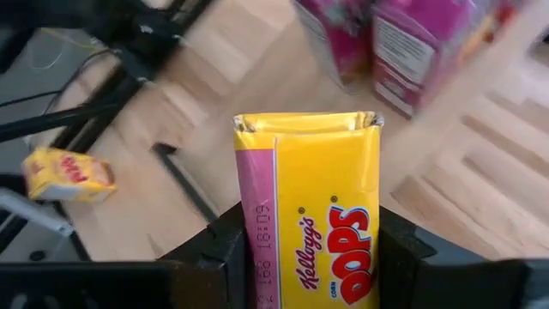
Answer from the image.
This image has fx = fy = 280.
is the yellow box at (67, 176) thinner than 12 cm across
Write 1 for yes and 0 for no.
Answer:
1
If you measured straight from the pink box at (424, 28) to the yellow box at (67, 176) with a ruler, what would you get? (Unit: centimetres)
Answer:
Taking depth into account, the pink box at (424, 28) and the yellow box at (67, 176) are 53.9 cm apart.
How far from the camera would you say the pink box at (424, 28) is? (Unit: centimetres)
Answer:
In this image, the depth of the pink box at (424, 28) is roughly 13.6 cm.
